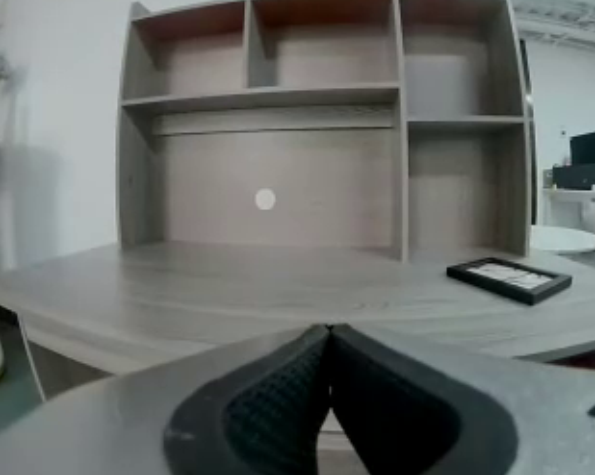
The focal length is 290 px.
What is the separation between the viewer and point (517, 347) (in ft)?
0.736

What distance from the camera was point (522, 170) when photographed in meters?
0.472

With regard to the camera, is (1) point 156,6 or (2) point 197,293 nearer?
(2) point 197,293

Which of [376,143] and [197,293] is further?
[376,143]

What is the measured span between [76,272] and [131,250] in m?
0.170

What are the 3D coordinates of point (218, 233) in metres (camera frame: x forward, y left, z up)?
(0.719, 0.196, 0.007)

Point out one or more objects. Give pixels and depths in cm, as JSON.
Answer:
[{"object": "grey desk", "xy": [262, 291], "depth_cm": 41.5}]

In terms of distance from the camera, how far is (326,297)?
1.278ft

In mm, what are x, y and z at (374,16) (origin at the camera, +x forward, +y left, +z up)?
(526, -171, 500)

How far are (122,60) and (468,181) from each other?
33.90 inches

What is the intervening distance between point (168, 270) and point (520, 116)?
72.9cm

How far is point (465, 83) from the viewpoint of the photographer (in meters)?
0.552

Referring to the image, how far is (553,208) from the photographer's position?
2.741 m

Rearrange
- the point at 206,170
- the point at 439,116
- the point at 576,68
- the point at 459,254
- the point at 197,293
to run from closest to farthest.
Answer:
1. the point at 197,293
2. the point at 439,116
3. the point at 459,254
4. the point at 206,170
5. the point at 576,68

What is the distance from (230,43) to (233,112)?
0.193 metres

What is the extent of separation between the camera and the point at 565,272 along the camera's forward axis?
373mm

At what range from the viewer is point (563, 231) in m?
0.920

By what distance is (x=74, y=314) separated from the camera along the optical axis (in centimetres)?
31.5
